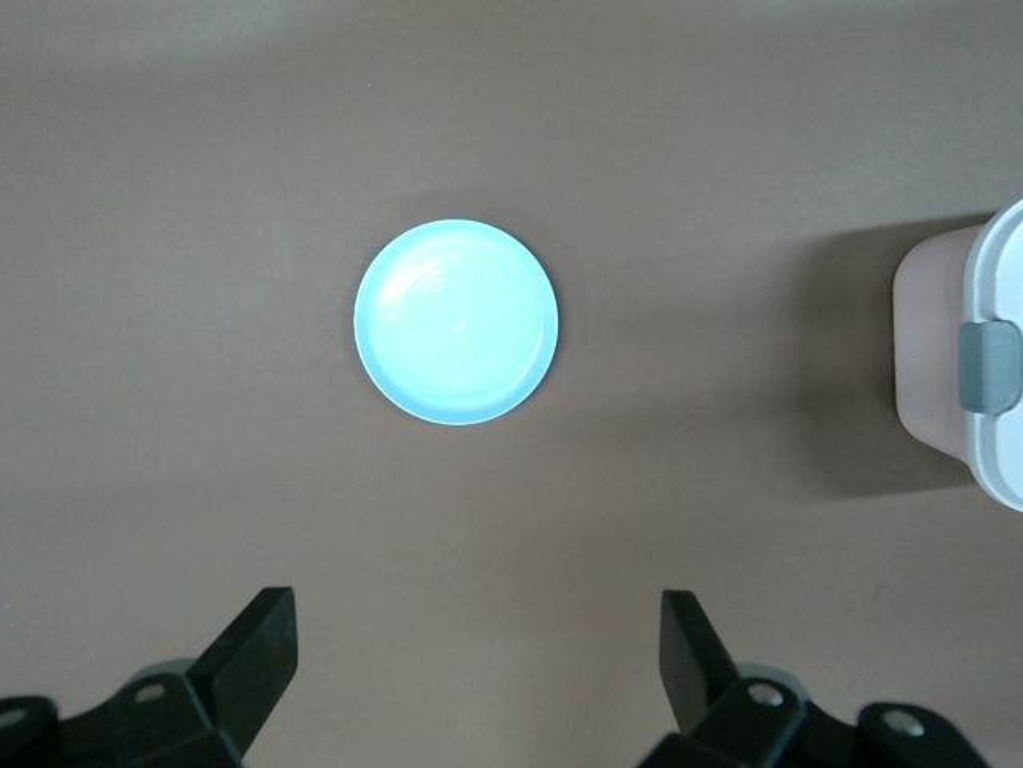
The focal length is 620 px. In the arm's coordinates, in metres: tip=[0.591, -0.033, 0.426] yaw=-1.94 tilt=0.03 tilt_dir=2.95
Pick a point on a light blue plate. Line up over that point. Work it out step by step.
Light blue plate: at (456, 308)
Spot straight below the gripper: (503, 405)
Gap right in the picture ≈ -0.042 m
Gap up in the picture ≈ 0.090 m
Picture right, in the arm's axes = (cos(yaw), sin(yaw)) = (cos(-1.94), sin(-1.94)) = (-0.361, -0.933)
Picture up, in the arm's axes = (-sin(yaw), cos(yaw)) = (0.933, -0.361)
Move = gap right · picture right + gap up · picture up = -0.042 · (-0.361, -0.933) + 0.090 · (0.933, -0.361) = (0.099, 0.007) m
New position = tip + move = (0.591, -0.033) + (0.099, 0.007) = (0.690, -0.026) m
Length of the move = √(0.099² + 0.007²) = 0.099 m
Lined up before the move (within 0.02 m)? 0.099 ≥ 0.02, so no
